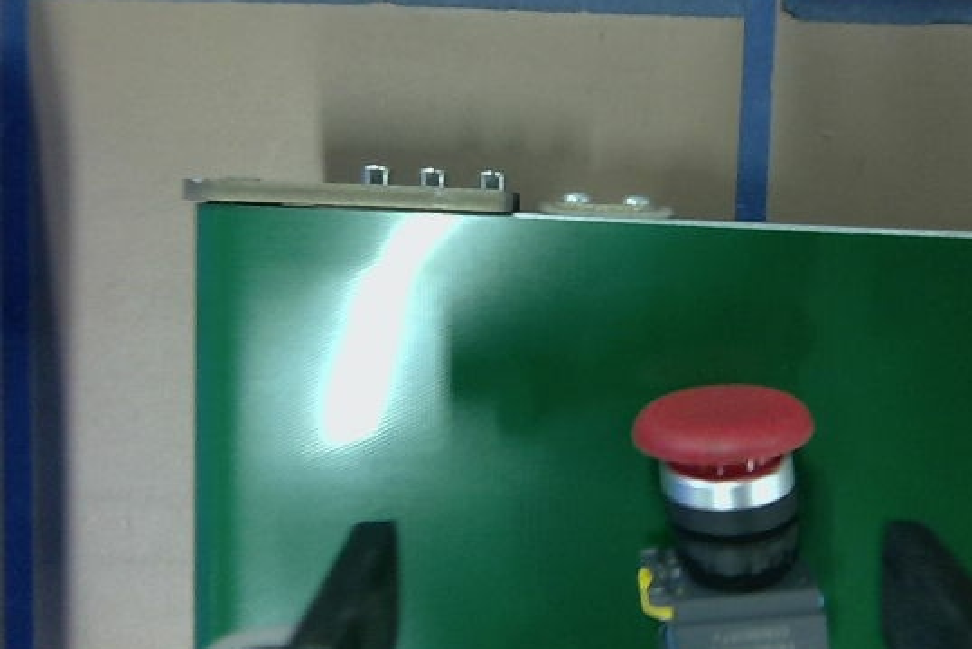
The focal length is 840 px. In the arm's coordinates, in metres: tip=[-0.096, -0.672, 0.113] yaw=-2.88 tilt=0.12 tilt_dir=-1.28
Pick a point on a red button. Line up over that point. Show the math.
Red button: at (729, 423)
Where the gripper would land: (635, 476)
Offset right in the image ≈ 0.022 m
Offset up in the image ≈ 0.015 m
Image right, in the arm's axes = (cos(yaw), sin(yaw)) = (cos(-2.88), sin(-2.88)) = (-0.966, -0.259)
Image up, in the arm's axes = (-sin(yaw), cos(yaw)) = (0.259, -0.966)
Move = offset right · image right + offset up · image up = 0.022 · (-0.966, -0.259) + 0.015 · (0.259, -0.966) = (-0.017, -0.020) m
Goal = tip + move = (-0.096, -0.672) + (-0.017, -0.020) = (-0.113, -0.692) m
Distance to move = √((-0.017)² + (-0.020)²) = 0.026 m
Lined up already (within 0.02 m)? 0.026 ≥ 0.02, so no
